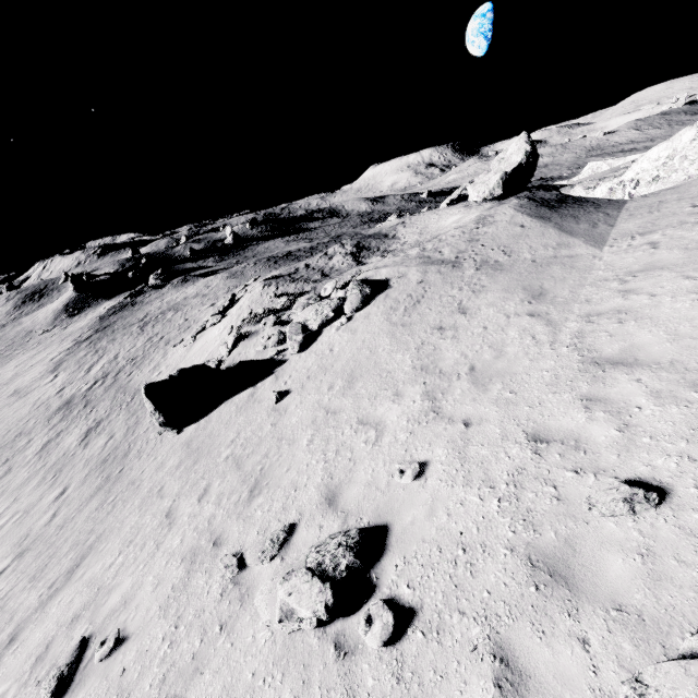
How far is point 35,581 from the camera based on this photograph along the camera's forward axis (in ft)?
33.8

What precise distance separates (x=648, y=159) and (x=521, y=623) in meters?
17.7

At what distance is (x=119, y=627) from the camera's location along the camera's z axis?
22.5 ft

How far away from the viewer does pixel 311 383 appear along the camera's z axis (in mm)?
12047

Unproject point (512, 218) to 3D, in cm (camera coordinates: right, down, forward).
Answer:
(714, -570, 1527)

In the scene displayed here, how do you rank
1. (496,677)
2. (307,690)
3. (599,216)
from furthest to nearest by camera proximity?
(599,216)
(307,690)
(496,677)

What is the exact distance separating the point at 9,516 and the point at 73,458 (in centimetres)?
310

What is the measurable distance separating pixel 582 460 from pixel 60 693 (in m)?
9.66

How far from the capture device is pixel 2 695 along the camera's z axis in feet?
22.9

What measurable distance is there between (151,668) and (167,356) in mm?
21861

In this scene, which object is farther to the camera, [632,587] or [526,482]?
[526,482]

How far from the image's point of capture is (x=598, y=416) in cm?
553

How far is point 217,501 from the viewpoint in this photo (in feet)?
29.7

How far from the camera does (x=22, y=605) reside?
9.56 m

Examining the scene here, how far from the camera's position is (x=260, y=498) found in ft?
27.2

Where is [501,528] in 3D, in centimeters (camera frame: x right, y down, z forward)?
(208, 245, 476)

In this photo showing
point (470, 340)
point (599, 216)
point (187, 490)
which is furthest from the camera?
point (599, 216)

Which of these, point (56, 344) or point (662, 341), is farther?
point (56, 344)

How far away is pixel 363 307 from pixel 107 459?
1337 cm

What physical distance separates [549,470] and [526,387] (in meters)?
2.25

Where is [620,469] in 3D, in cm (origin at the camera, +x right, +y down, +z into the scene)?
(357, 159, 460)

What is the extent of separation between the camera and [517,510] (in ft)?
15.9

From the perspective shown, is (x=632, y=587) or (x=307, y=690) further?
(x=307, y=690)
